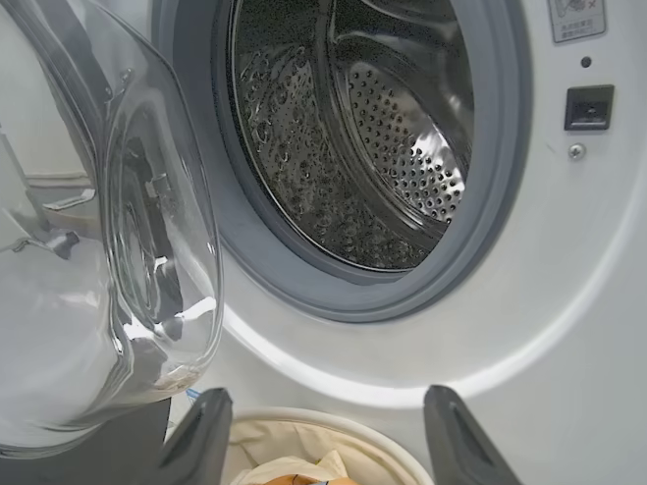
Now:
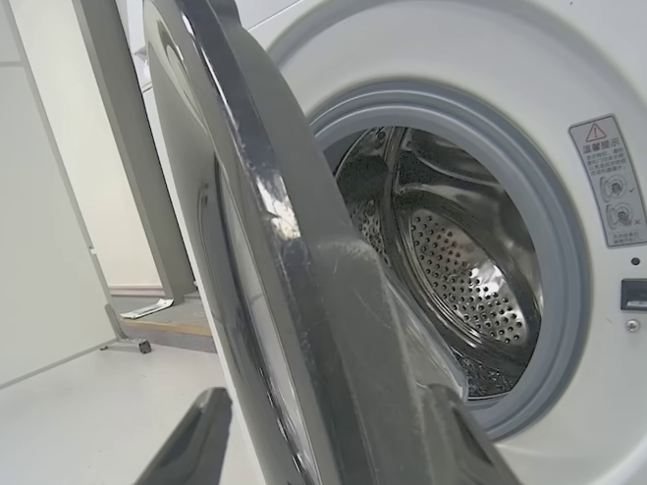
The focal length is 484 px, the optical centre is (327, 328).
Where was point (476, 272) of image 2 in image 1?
[420, 142]
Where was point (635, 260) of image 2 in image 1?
[586, 61]
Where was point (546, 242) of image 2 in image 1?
[480, 46]
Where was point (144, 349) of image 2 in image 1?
[76, 245]
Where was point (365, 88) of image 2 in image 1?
out of view
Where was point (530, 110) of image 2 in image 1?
out of view
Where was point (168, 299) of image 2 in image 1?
[100, 192]
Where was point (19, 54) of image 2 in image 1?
out of view
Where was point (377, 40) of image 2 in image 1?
out of view
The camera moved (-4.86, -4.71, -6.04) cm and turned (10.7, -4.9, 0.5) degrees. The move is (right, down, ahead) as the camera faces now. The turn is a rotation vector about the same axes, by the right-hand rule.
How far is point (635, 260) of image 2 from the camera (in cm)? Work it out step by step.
In image 1: (586, 61)
Lens distortion: small
Corrected for the turn = (586, 61) rotated by (-10.7, 4.9, -0.5) degrees = (616, 157)
Disparity in y = 157 - 260 = -103 px
Pixels from centre = 157 - 328 = -171 px
Depth = (focal length × move down - pixels from centre × move ahead) / disparity = (484 × (-4.71) - (-171) × (-6.04)) / (-103) = (-2279.64 - 1032.84) / (-103) = -3312.48 / (-103) = 32.2 cm
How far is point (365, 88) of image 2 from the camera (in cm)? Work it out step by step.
In image 1: out of view, so can't triangulate
Depth ≈ 39.6 cm
